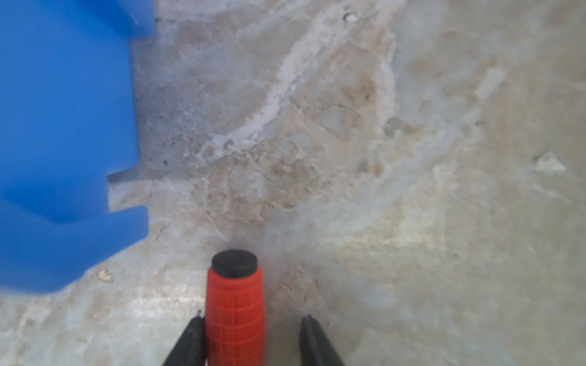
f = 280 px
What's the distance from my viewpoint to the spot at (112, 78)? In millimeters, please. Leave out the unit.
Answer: 76
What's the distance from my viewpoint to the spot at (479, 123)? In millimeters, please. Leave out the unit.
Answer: 96
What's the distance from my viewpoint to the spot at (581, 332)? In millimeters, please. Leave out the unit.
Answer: 104
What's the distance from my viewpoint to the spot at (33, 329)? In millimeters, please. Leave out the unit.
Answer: 99
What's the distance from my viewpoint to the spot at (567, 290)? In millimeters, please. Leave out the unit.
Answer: 103
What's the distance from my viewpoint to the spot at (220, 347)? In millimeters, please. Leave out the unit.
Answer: 83
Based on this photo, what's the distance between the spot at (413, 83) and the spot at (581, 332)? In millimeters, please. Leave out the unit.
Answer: 92
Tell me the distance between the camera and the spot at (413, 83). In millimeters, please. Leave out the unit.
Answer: 94
